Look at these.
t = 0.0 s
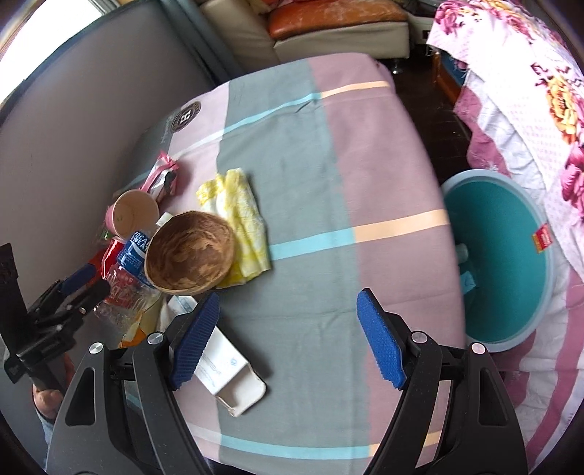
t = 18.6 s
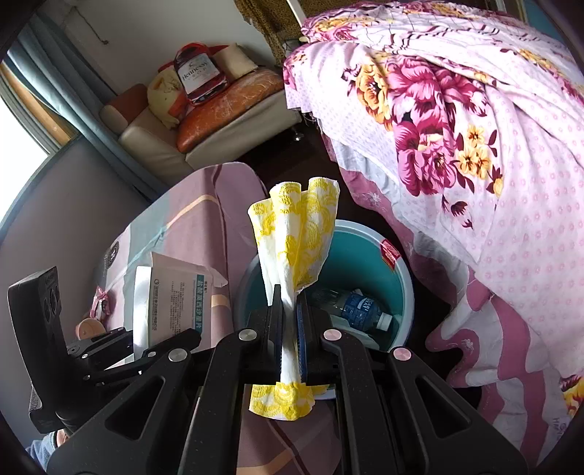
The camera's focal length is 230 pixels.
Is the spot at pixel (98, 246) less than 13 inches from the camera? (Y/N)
N.
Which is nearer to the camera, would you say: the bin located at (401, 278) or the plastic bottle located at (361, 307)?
bin
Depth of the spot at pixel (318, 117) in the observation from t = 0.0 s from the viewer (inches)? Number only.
10.0
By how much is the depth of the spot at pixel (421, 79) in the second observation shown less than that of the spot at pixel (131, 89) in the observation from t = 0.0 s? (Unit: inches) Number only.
11.7
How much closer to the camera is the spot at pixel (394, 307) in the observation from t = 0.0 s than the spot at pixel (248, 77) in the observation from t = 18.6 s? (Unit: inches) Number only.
35.1
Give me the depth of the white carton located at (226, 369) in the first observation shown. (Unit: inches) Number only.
6.8
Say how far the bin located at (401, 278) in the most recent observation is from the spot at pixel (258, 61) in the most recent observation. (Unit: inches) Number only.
67.7
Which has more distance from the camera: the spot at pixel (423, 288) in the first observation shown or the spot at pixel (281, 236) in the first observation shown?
spot at pixel (281, 236) in the first observation shown
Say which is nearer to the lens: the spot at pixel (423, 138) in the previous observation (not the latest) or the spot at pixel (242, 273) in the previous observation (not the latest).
spot at pixel (242, 273) in the previous observation (not the latest)
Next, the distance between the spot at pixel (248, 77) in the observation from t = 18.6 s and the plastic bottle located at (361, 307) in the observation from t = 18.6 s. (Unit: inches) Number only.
51.4
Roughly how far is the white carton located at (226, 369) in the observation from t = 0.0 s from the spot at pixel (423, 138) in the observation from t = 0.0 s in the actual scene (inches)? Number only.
38.6
